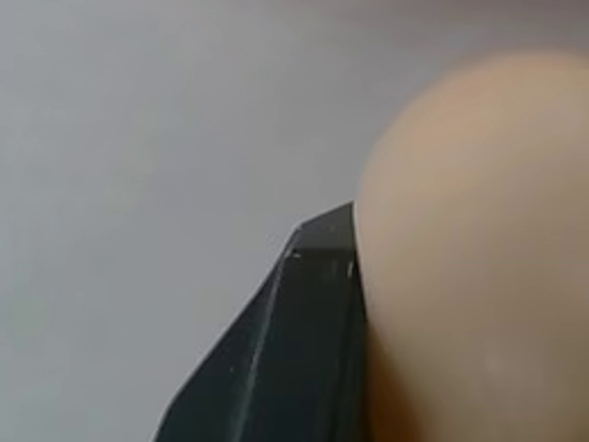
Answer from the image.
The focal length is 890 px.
Q: hey which is further back, the spot at (384, 357) or the spot at (387, 55)
A: the spot at (387, 55)
Q: Along the viewing direction, how far away is the spot at (535, 201)?
A: around 6.9 cm
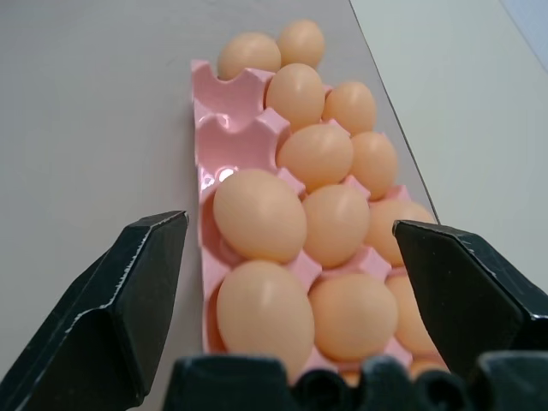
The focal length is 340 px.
Q: hey which is further back, the spot at (441, 318) or the spot at (378, 88)
A: the spot at (378, 88)
Q: Along the viewing direction, how far away is the spot at (472, 351)?
A: around 6.9 cm
